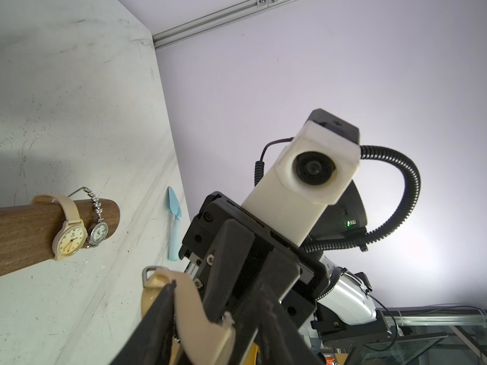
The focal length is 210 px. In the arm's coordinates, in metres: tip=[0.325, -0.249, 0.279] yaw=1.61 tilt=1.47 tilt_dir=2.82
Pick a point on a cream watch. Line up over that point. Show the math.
Cream watch: pixel (69, 239)
Where the gripper would land: left of the image
Offset right in the image: about 0.041 m
Offset up in the image: about 0.069 m
Image right, in the arm's axes = (cos(yaw), sin(yaw)) = (cos(1.61), sin(1.61)) = (-0.039, 0.999)
Image up, in the arm's axes = (-sin(yaw), cos(yaw)) = (-0.999, -0.039)
Move = offset right * image right + offset up * image up = 0.041 * (-0.039, 0.999) + 0.069 * (-0.999, -0.039) = (-0.071, 0.038) m
New position = tip + move = (0.325, -0.249) + (-0.071, 0.038) = (0.254, -0.211) m
Length of the move = sqrt((-0.071)^2 + 0.038^2) = 0.081 m
Already lined up (within 0.02 m)? 0.081 >= 0.02, so no
